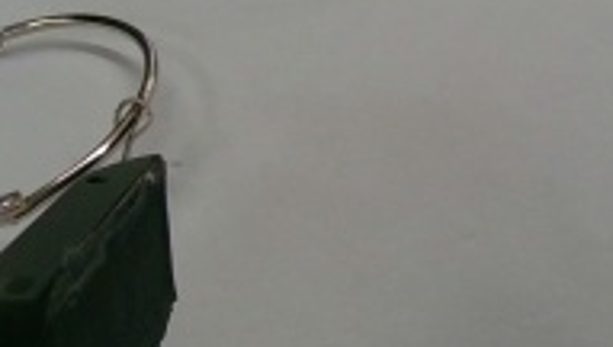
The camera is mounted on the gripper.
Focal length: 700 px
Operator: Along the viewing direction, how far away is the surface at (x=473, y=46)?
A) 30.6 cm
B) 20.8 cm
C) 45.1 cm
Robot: B
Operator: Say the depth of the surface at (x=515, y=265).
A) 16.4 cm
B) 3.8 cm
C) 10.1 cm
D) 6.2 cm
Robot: A
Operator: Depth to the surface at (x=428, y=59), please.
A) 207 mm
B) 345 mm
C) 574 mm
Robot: A
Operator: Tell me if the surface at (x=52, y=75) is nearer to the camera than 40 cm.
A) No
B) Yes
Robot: B
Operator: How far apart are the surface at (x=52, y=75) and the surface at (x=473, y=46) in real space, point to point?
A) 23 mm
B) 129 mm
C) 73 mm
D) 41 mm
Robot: B
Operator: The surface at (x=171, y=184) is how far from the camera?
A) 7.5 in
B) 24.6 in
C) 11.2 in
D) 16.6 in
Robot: A
